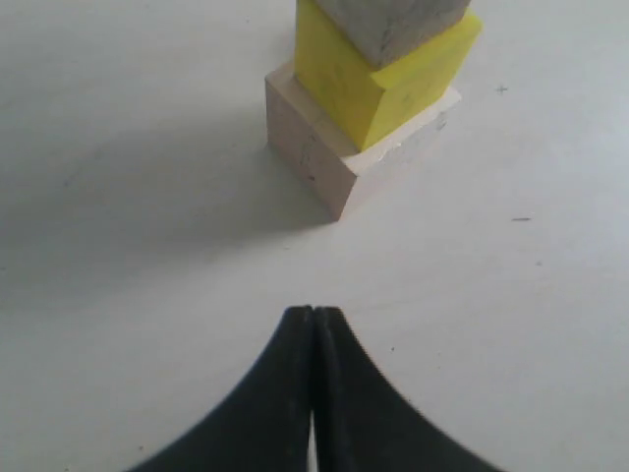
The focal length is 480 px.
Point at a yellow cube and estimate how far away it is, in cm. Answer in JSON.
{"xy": [370, 102], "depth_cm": 21.6}
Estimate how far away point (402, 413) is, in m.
0.074
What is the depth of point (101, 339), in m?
0.290
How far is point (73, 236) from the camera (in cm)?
30.9
